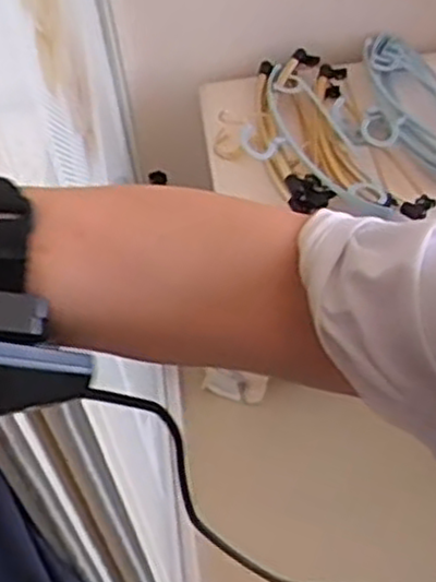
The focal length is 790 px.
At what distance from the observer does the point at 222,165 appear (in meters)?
1.37

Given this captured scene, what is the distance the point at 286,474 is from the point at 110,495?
0.67 metres

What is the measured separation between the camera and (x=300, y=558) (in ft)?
4.45

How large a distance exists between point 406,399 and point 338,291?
5.4 centimetres

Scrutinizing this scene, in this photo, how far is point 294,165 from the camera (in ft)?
4.18

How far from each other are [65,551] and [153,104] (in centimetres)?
112.0

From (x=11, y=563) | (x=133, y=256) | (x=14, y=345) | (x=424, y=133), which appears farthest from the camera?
(x=424, y=133)

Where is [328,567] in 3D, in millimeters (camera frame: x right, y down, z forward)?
(189, 468, 1344)

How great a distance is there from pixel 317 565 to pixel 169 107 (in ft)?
3.06

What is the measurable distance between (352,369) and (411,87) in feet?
3.71

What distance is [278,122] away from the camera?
128.1cm

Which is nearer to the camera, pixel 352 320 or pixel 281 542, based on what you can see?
pixel 352 320

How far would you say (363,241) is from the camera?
13.53 inches

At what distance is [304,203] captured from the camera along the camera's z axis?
123.2 centimetres

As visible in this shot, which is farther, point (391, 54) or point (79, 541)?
point (391, 54)

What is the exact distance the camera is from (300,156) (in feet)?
4.14

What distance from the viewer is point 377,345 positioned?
0.33 meters

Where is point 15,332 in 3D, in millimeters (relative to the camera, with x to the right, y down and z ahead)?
(-73, 15, 289)

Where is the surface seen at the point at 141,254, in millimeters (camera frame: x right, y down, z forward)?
(-31, -15, 322)

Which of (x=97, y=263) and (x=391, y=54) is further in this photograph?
(x=391, y=54)

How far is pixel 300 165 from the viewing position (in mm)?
1278

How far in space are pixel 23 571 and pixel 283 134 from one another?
831mm

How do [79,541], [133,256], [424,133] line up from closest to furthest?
[133,256] < [79,541] < [424,133]
